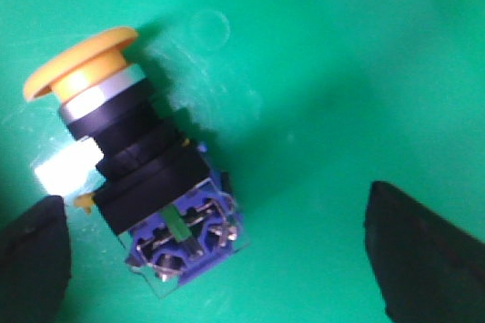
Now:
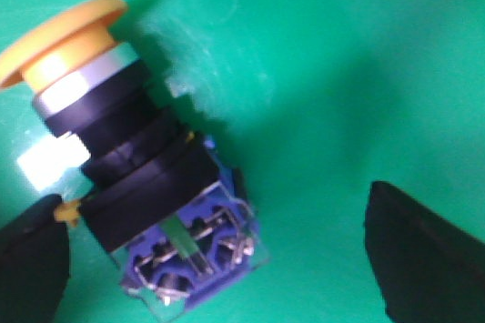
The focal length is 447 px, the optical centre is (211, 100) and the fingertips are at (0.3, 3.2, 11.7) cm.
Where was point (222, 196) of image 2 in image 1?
[211, 190]
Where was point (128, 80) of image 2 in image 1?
[137, 94]
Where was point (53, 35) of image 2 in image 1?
[79, 56]
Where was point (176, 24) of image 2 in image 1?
[178, 49]
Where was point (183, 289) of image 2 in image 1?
[177, 268]
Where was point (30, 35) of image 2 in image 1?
[60, 56]
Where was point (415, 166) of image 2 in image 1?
[396, 163]
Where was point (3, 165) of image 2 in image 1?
[30, 167]
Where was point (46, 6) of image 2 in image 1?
[70, 34]
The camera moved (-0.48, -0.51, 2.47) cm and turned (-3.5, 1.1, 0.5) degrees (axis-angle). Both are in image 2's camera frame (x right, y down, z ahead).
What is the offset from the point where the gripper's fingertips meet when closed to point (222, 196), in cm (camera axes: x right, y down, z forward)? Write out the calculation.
Same point in image 1: (211, 190)
Lens distortion: small
Without the rotation = (211, 190) rotated by (3.5, -1.1, -0.5) degrees = (203, 162)
Parallax in y = 162 - 196 = -34 px
Pixels from centre = 162 - 100 = 62 px
Depth = (focal length · move down - pixels from centre · move ahead) / parallax = (447 · (-0.51) - 62 · 2.47) / (-34) = (-227.97 - 153.14) / (-34) = -381.11 / (-34) = 11.2 cm
Right of the camera = (x - centre x) · depth / focal length = (222 - 211) · 11.2 / 447 = 0.3 cm
Down from the camera = (y - centre y) · depth / focal length = (196 - 100) · 11.2 / 447 = 2.4 cm
From the fingertips = (right, down, depth) - fingertips = (0.3, 2.4, 11.2) - (0.3, 3.2, 11.7) = (0.0, -0.8, -0.5) cm
If I closed now, would that point be between the fingertips? yes
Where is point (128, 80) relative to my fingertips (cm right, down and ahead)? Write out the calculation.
Same point in image 1: (137, 94)
Lens distortion: small
Without the rotation = (137, 94) rotated by (3.5, -1.1, -0.5) degrees = (128, 67)
Parallax in y = 67 - 80 = -13 px
Pixels from centre = 67 - 100 = -33 px
Depth = (focal length · move down - pixels from centre · move ahead) / parallax = (447 · (-0.51) - (-33) · 2.47) / (-13) = (-227.97 - (-81.51)) / (-13) = -146.46 / (-13) = 11.3 cm
Right of the camera = (x - centre x) · depth / focal length = (128 - 211) · 11.3 / 447 = -2.1 cm
Down from the camera = (y - centre y) · depth / focal length = (80 - 100) · 11.3 / 447 = -0.5 cm
From the fingertips = (right, down, depth) - fingertips = (-2.1, -0.5, 11.3) - (0.3, 3.2, 11.7) = (-2.4, -3.7, -0.4) cm
If I closed now, would that point be between the fingertips? no
